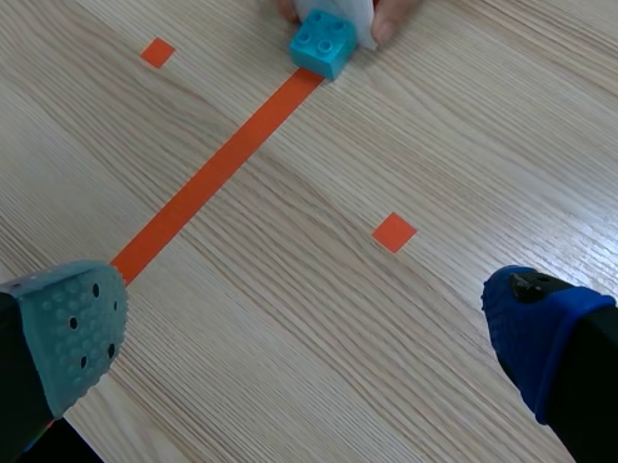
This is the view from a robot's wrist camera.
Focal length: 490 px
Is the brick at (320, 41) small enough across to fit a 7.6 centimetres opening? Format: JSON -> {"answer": true}
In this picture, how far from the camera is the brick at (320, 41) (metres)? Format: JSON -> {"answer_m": 0.313}
